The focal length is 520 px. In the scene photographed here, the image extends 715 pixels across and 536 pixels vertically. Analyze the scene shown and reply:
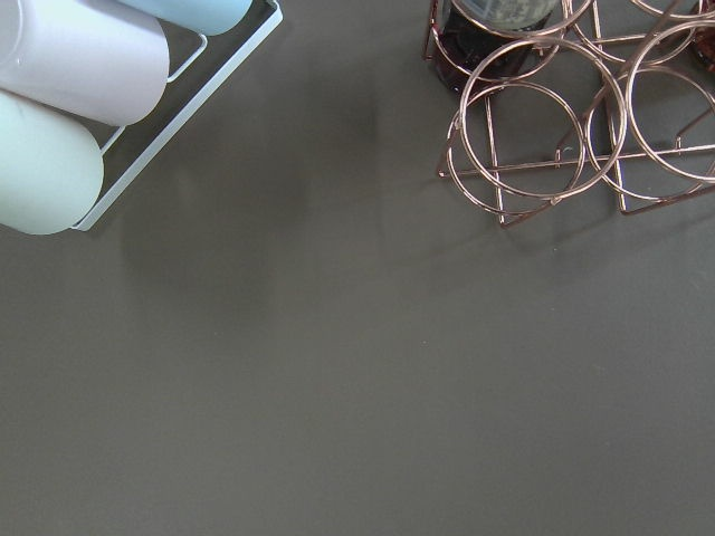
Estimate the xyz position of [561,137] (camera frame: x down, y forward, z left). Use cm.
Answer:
(-10.0, 39.1, -15.3)

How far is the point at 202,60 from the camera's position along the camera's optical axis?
1.298 ft

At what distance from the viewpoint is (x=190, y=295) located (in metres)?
0.396

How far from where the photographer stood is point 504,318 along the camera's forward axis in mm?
386

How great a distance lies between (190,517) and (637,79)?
0.469 meters

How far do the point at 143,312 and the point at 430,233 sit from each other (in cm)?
22.6

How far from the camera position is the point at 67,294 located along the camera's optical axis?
15.72 inches

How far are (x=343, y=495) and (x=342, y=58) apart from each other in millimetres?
330

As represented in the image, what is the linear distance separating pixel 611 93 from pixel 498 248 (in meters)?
0.145

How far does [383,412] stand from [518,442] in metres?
0.101

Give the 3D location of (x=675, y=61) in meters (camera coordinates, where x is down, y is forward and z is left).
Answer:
(-0.157, 0.389, -0.239)

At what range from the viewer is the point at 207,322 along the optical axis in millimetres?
395

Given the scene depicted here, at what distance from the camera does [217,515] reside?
387 millimetres

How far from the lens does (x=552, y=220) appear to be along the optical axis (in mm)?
389

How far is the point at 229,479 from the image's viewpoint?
1.272 feet

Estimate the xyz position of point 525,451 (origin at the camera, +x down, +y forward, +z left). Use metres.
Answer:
(0.133, 0.381, -0.123)

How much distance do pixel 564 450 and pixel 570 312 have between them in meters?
0.101

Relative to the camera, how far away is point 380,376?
15.26 inches
